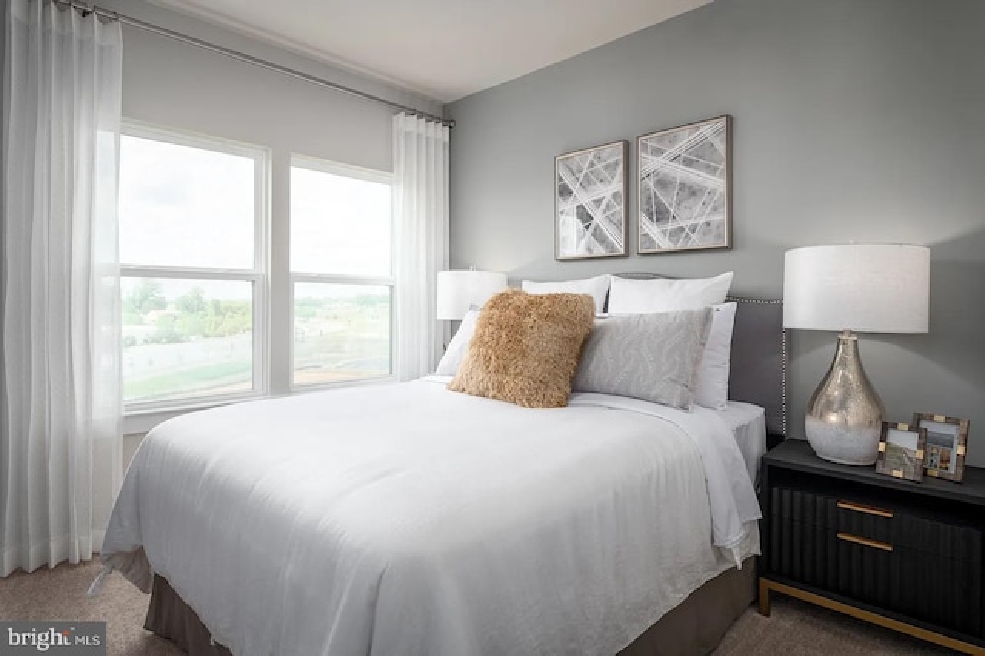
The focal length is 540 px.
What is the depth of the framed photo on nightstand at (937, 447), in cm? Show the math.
Endpoints: (940, 414), (940, 479)
Real size ≈ 22.0 cm
Size in pixels = 479 - 414 = 65 px
Depth = focal length × real size / size in pixels = 540 × 22.0 / 65 = 182.8 cm
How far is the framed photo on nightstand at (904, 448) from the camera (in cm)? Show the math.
Endpoints: (900, 423), (900, 479)
Real size ≈ 19.5 cm
Size in pixels = 479 - 423 = 56 px
Depth = focal length × real size / size in pixels = 540 × 19.5 / 56 = 188.0 cm
